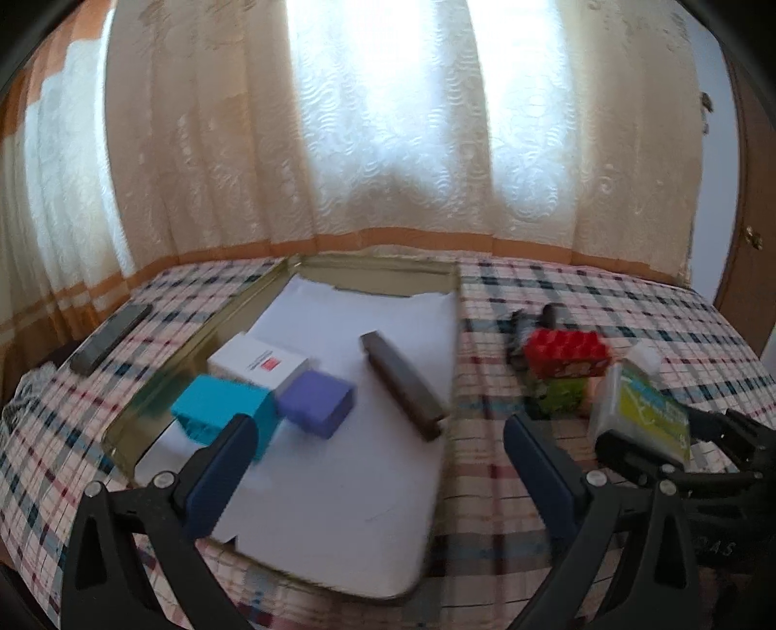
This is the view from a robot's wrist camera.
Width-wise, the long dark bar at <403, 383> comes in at twenty-four millimetres.
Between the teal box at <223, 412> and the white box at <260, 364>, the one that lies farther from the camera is the white box.
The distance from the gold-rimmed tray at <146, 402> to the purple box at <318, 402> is one hundred twenty-eight millimetres.
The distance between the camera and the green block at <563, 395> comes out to one hundred seventy-six millimetres.
